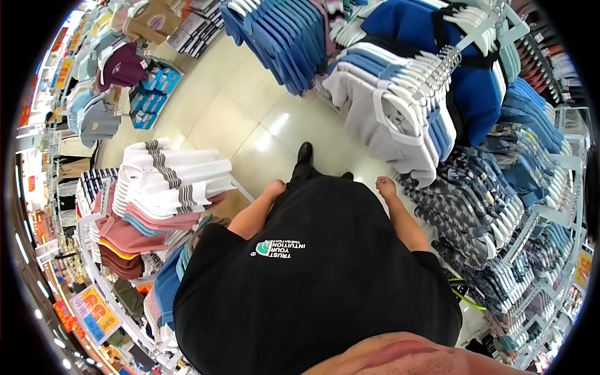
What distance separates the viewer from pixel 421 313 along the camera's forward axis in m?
0.176

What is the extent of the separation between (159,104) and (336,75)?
2243 millimetres

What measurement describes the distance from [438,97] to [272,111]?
1.373 m

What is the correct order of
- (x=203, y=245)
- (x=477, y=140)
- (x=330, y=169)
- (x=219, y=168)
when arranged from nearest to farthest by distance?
1. (x=203, y=245)
2. (x=477, y=140)
3. (x=219, y=168)
4. (x=330, y=169)

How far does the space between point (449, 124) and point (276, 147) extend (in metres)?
1.312

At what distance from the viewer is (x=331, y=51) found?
631 mm

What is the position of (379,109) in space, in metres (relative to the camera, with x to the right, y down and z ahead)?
(0.196, -0.227, 0.445)

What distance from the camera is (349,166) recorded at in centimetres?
153.8

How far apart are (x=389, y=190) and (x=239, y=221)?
53.3 cm

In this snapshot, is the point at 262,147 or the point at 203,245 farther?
the point at 262,147

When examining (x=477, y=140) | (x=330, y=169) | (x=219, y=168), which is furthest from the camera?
(x=330, y=169)

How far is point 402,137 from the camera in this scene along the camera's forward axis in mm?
445

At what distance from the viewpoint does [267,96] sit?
1.475 metres

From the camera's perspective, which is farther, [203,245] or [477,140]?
[477,140]

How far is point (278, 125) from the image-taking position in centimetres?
151.3

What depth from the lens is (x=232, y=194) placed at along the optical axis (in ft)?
5.109

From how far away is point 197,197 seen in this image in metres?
0.835

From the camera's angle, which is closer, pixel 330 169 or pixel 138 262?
pixel 138 262

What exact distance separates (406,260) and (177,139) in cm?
231.7

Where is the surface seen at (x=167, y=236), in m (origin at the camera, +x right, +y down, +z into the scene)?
(-0.759, 0.224, 0.839)

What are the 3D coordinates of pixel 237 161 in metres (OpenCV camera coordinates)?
(-0.607, -0.303, 1.617)

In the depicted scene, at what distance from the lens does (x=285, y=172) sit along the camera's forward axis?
1.543m

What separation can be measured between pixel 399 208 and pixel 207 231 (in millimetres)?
576
